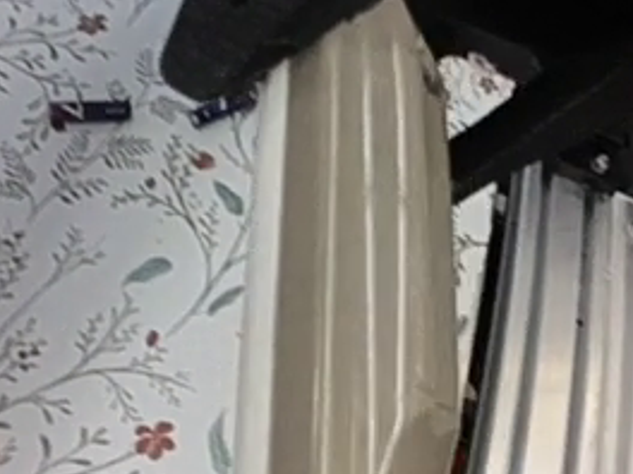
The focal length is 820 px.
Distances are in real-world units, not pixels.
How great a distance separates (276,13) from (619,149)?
427mm

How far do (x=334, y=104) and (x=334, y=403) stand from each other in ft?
0.14

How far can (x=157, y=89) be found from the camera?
443 mm

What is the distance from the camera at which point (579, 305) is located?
439mm

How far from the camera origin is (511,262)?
44.1 centimetres

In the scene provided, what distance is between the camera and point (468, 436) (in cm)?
38.3

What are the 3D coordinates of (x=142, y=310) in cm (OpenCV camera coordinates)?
(-7.9, 3.4, 37.0)

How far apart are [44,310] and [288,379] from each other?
28.3 cm

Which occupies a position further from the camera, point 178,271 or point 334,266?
point 178,271

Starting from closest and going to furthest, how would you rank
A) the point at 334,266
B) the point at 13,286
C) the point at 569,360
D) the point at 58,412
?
the point at 334,266 → the point at 58,412 → the point at 13,286 → the point at 569,360

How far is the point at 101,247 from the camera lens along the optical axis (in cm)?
38.1

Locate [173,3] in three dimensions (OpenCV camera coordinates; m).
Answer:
(-0.088, -0.143, 0.484)

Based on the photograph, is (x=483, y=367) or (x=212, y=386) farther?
(x=483, y=367)

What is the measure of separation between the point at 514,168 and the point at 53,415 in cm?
24.4

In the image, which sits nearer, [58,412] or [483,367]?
[58,412]

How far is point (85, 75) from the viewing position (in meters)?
0.43

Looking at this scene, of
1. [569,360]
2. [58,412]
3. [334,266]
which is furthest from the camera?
[569,360]

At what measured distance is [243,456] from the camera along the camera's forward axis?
9.8 cm

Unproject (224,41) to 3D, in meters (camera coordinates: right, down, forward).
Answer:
(-0.014, -0.029, 0.117)

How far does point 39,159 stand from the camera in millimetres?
398

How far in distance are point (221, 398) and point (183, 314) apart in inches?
1.74

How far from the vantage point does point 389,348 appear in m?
0.11
